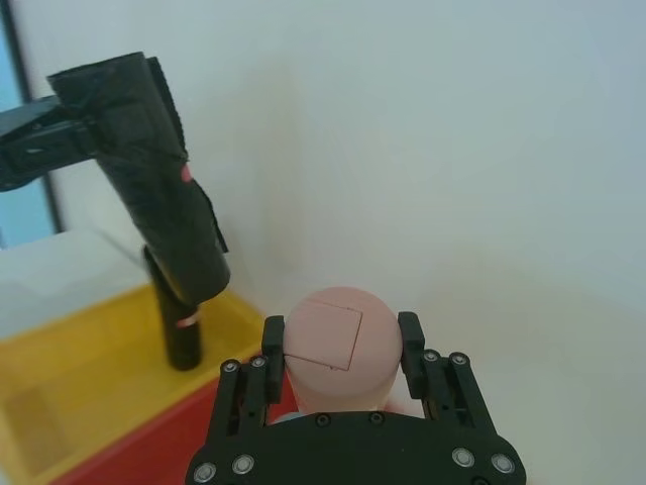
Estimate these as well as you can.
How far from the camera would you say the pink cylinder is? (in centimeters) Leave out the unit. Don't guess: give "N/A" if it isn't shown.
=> 16.2
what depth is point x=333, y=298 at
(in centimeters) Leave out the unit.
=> 17.5
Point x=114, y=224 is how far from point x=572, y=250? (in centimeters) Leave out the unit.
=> 65.8
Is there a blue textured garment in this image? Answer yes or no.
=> No.
